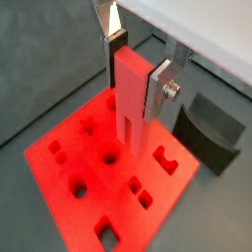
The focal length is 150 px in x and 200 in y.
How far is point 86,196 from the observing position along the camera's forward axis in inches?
9.63

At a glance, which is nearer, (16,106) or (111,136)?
(111,136)

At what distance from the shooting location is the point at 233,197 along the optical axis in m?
0.297

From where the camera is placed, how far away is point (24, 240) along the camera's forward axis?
258 millimetres

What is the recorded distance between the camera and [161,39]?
544mm

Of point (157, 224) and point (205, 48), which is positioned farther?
point (157, 224)

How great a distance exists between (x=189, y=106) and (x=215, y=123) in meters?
0.070

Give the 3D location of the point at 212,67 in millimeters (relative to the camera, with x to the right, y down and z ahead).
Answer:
(275, -137, 466)

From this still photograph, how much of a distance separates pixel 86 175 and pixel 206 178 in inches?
9.47

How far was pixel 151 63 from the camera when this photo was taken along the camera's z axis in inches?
19.37

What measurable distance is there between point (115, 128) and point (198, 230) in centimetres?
20.4

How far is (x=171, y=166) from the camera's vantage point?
28.6 cm

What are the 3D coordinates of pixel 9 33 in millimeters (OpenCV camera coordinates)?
(-251, -154, 337)

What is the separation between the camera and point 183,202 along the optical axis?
11.48 inches

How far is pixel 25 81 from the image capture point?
359 millimetres

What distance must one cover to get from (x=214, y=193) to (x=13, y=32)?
497 millimetres
